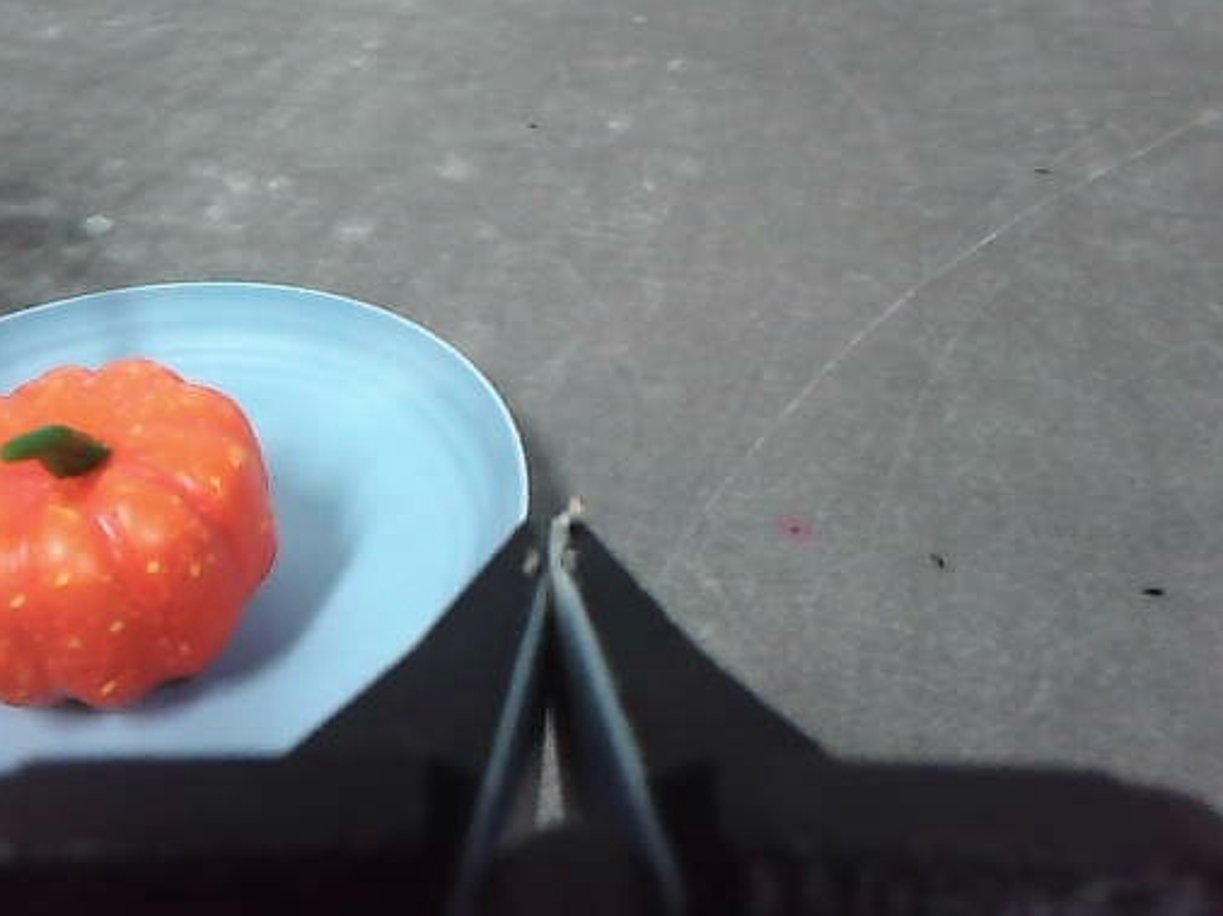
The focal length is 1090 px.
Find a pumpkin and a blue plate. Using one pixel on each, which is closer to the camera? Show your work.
Pumpkin: pixel (83, 540), depth: about 21.8 cm
Blue plate: pixel (390, 443), depth: about 31.6 cm
Depths: 21.8 < 31.6
Answer: pumpkin
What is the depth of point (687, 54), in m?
0.580
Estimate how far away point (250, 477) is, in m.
0.246
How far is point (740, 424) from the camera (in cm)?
33.1
